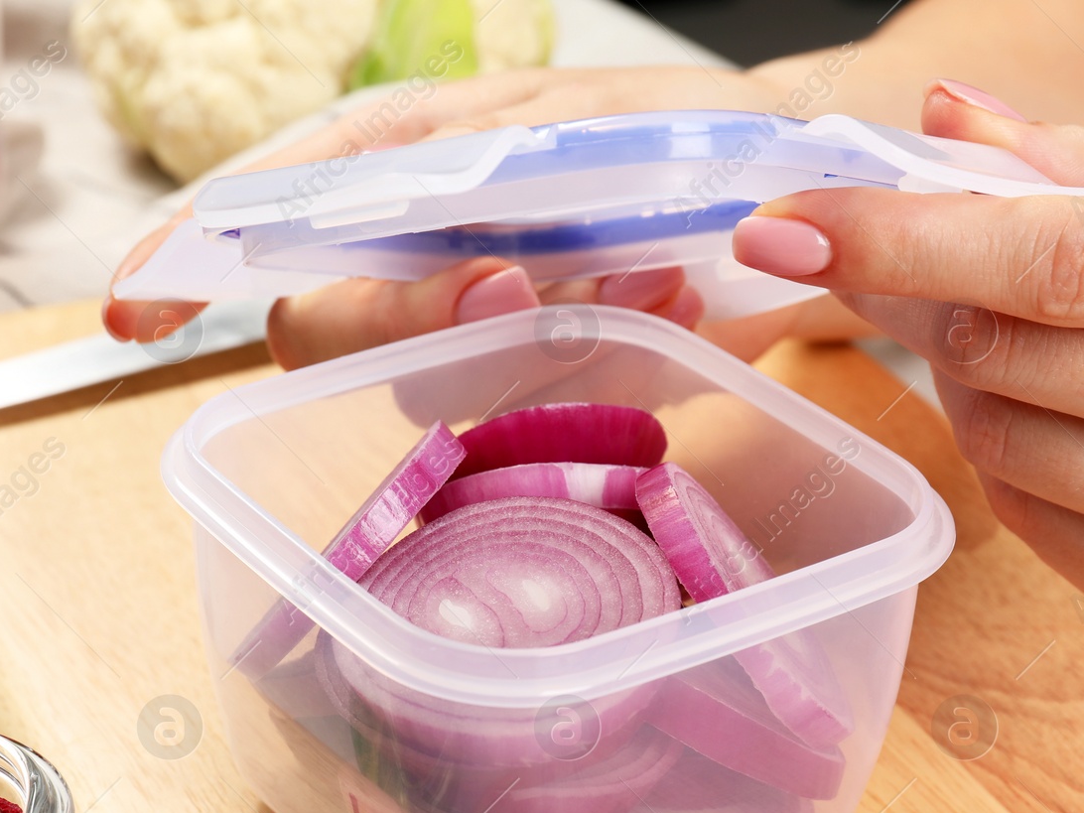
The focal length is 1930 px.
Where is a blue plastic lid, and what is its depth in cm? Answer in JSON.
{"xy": [552, 206], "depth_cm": 36.6}
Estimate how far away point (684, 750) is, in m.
0.348
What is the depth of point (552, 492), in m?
0.386
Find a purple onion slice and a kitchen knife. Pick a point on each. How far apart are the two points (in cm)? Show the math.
Purple onion slice: at (525, 574), depth ~ 36.1 cm
Kitchen knife: at (32, 375), depth ~ 52.4 cm
Gap across the image ~ 13.1 cm
Depth gap = 52.4 - 36.1 = 16.3 cm
Distance = sqrt(gap across the image**2 + depth gap**2) = sqrt(13.1**2 + 16.3**2) = 20.9 cm
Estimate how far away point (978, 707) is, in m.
0.441
